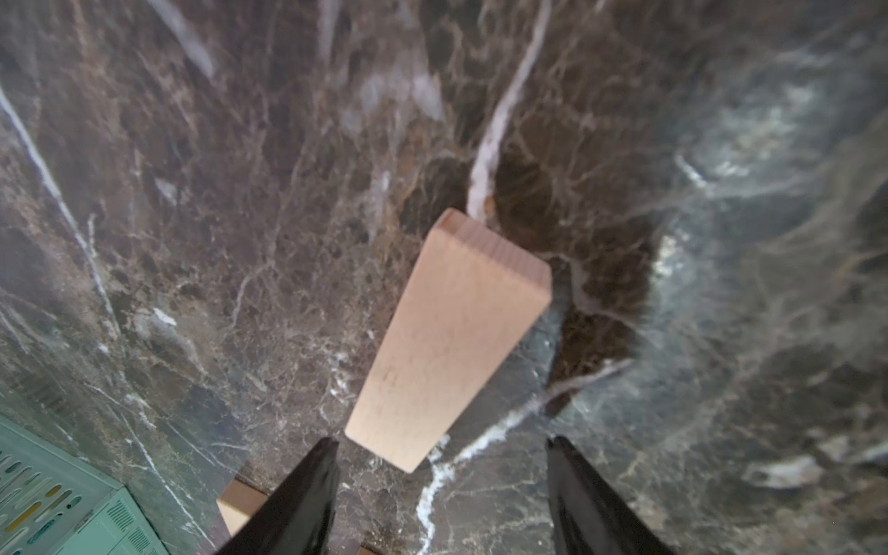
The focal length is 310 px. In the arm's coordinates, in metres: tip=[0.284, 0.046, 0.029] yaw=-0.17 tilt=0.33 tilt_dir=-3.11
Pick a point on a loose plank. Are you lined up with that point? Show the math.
Loose plank: pixel (446, 346)
Going straight down, the gripper lands at: (445, 446)
Error right in the image ≈ -0.001 m
Error up in the image ≈ 0.039 m
Image right, in the arm's axes = (cos(yaw), sin(yaw)) = (cos(-0.17), sin(-0.17)) = (0.986, -0.169)
Image up, in the arm's axes = (-sin(yaw), cos(yaw)) = (0.169, 0.986)
Move = error right × image right + error up × image up = -0.001 × (0.986, -0.169) + 0.039 × (0.169, 0.986) = (0.006, 0.039) m
Goal = tip + move = (0.284, 0.046) + (0.006, 0.039) = (0.290, 0.085) m
Length of the move = √(0.006² + 0.039²) = 0.039 m
Lined up (within 0.02 m)? 0.039 ≥ 0.02, so no
